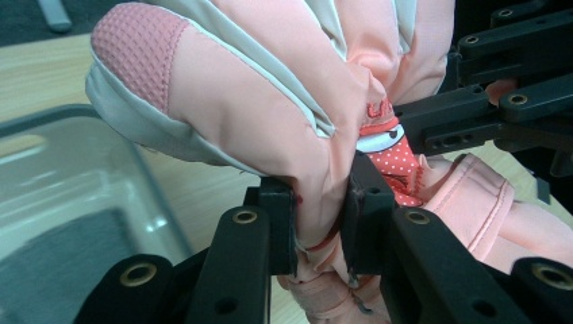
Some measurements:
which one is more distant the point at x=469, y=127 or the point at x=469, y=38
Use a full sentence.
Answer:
Of the point at x=469, y=127 and the point at x=469, y=38, the one sitting further away is the point at x=469, y=38.
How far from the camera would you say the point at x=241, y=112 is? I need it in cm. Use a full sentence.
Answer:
From the lens, the point at x=241, y=112 is about 7.1 cm away.
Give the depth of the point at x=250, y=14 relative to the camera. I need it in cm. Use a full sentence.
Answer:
The distance from the camera to the point at x=250, y=14 comes out to 6.8 cm.
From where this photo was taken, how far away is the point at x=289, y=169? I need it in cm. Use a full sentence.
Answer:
Looking through the camera, the point at x=289, y=169 is about 7.8 cm away.
